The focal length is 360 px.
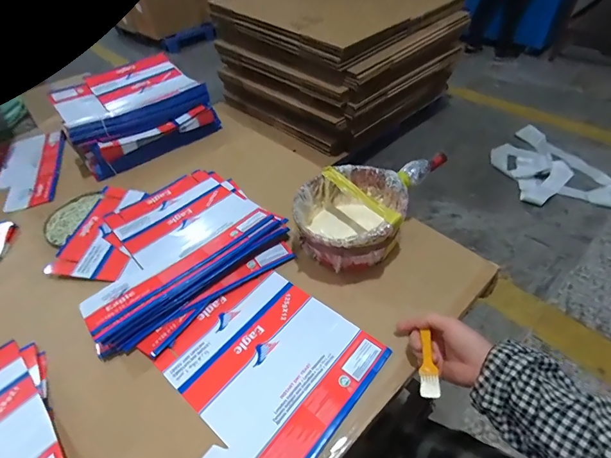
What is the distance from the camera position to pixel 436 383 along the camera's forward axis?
42.5 centimetres

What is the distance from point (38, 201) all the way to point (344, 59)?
1.338 meters

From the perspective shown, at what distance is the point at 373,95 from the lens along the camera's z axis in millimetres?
1747

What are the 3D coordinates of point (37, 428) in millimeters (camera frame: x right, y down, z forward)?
(-345, 257, 465)

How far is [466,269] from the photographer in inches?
24.78

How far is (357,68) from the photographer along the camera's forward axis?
167.3 cm

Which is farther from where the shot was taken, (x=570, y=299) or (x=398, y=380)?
(x=570, y=299)

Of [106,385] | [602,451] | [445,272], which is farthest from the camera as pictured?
[445,272]

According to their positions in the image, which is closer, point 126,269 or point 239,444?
point 239,444

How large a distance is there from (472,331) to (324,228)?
0.309 m

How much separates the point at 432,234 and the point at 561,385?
309 mm

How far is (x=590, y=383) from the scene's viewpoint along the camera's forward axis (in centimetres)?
116.7

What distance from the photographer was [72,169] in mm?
933

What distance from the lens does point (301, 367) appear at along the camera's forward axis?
20.20 inches

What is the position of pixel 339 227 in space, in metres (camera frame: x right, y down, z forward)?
(0.064, -0.003, 0.673)

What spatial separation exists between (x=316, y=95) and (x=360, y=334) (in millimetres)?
1536

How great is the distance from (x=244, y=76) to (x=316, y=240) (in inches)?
74.52

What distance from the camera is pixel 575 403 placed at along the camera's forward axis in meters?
0.366

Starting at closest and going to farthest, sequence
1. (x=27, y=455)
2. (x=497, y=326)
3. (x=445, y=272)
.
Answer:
(x=27, y=455)
(x=445, y=272)
(x=497, y=326)

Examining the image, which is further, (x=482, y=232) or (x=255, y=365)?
(x=482, y=232)

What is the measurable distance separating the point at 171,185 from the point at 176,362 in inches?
17.01

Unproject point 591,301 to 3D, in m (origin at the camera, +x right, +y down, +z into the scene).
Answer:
(1.078, 0.272, 1.362)

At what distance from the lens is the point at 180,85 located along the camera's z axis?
40.40 inches
